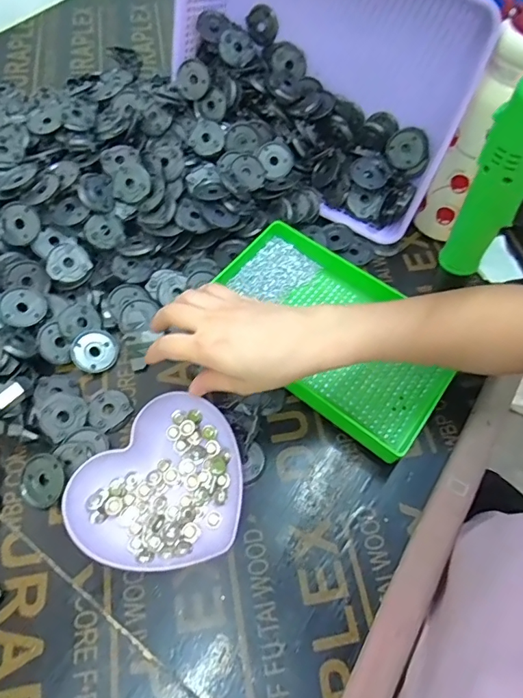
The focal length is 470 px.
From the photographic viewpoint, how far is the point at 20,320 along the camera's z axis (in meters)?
0.459

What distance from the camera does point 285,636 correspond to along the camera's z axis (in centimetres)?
37.5

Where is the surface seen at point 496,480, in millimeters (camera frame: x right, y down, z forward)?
(292, 161, 600)

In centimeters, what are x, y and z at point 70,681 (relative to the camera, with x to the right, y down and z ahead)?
(-13.7, 23.7, 35.7)

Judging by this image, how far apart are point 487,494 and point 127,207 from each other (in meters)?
0.538

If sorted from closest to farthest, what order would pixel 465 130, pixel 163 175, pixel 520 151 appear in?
pixel 520 151
pixel 465 130
pixel 163 175

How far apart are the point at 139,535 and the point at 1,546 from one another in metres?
0.112

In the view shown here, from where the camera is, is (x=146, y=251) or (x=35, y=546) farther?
(x=146, y=251)

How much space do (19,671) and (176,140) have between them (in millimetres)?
507

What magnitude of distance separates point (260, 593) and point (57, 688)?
0.514 feet

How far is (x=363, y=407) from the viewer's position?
1.480ft

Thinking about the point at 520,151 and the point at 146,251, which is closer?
the point at 520,151

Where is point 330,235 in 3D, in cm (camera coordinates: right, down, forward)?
(8.2, -13.5, 54.7)

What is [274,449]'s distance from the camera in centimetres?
44.3

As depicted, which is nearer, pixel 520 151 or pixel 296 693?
pixel 520 151

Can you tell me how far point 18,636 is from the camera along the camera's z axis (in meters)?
0.369

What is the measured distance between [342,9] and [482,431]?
476mm

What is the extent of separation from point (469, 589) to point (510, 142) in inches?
11.72

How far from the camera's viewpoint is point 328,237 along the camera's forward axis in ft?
1.781

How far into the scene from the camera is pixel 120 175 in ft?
1.608

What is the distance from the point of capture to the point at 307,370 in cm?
35.1

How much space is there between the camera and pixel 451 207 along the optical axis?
0.509m

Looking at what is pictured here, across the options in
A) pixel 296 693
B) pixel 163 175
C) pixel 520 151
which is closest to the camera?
pixel 520 151
